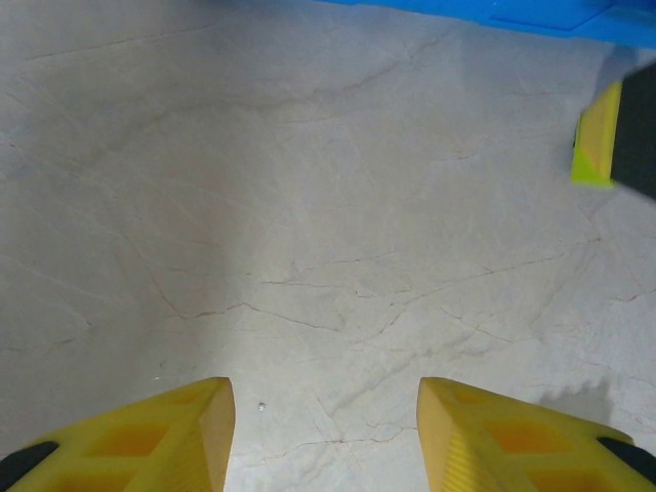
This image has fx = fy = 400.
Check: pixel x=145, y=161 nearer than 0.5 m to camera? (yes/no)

yes

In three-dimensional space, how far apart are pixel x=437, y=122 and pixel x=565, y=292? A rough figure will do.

0.15 m

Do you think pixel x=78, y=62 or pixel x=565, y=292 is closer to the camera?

pixel x=78, y=62

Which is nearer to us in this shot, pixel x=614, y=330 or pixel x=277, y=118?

pixel x=277, y=118

